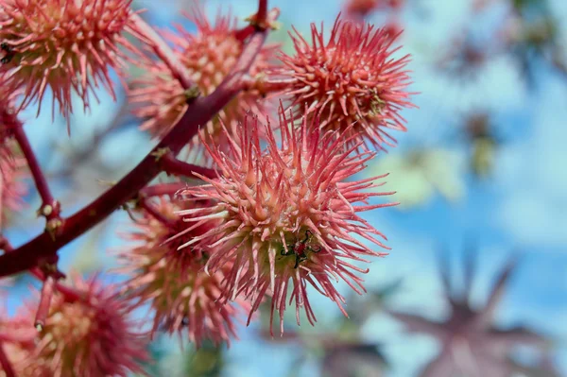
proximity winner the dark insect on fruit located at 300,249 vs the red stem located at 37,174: dark insect on fruit
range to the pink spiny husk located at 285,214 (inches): 4.7
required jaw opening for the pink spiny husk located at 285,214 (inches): 1.1
